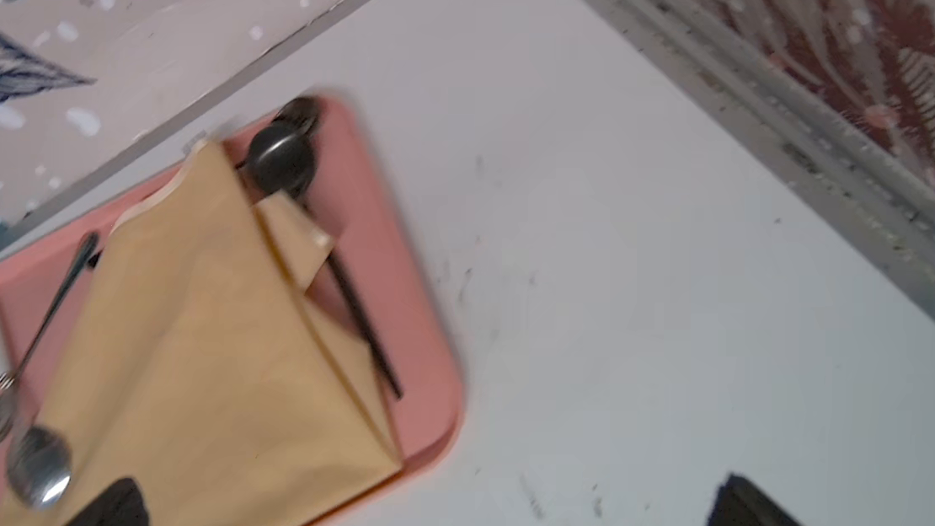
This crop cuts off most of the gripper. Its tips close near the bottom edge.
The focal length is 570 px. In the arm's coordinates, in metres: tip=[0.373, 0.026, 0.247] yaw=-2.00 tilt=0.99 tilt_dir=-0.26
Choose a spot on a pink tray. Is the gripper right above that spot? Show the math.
Pink tray: at (398, 241)
Where the gripper would land: (532, 521)
Error right in the image ~ -0.070 m
Error up in the image ~ 0.145 m
Image right, in the arm's axes = (cos(yaw), sin(yaw)) = (cos(-2.00), sin(-2.00)) = (-0.416, -0.909)
Image up, in the arm's axes = (-sin(yaw), cos(yaw)) = (0.909, -0.416)
Move = error right * image right + error up * image up = -0.070 * (-0.416, -0.909) + 0.145 * (0.909, -0.416) = (0.161, 0.003) m
New position = tip + move = (0.373, 0.026) + (0.161, 0.003) = (0.534, 0.029) m
Length of the move = sqrt(0.161**2 + 0.003**2) = 0.161 m
Lined up (within 0.02 m)? 0.161 >= 0.02, so no
